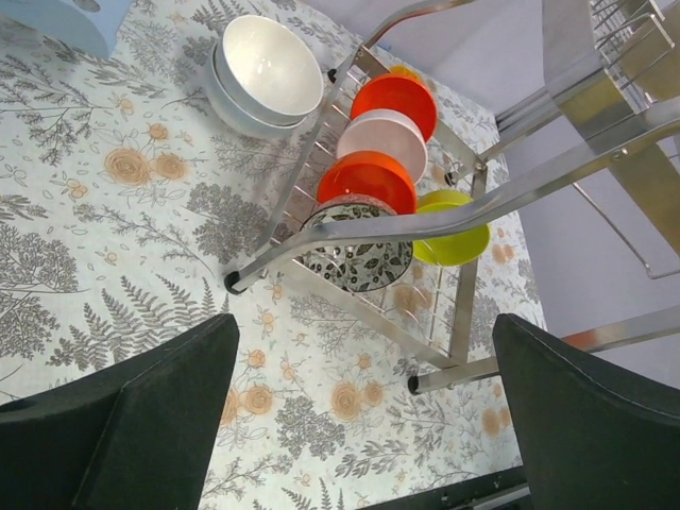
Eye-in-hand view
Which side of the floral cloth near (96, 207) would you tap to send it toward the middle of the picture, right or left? left
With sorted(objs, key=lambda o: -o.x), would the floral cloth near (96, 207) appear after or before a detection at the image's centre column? after
